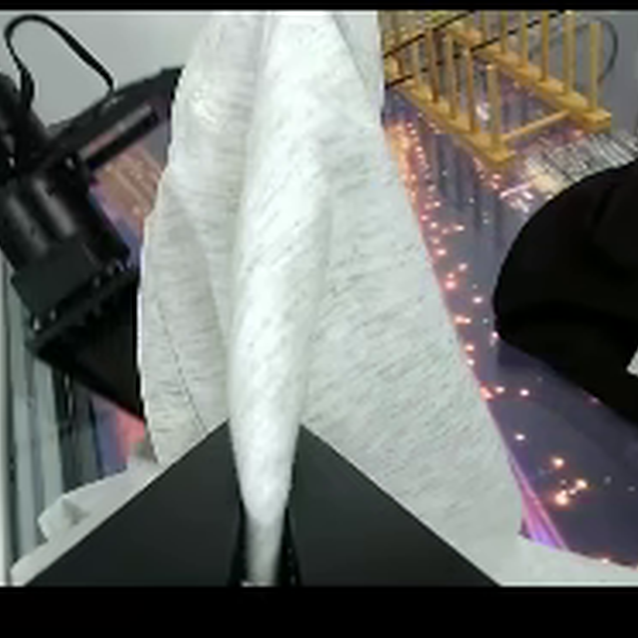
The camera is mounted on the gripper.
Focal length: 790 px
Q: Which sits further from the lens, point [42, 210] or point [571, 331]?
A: point [571, 331]
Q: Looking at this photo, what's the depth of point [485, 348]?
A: approx. 60.5 centimetres
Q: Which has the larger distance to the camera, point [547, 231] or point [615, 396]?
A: point [547, 231]
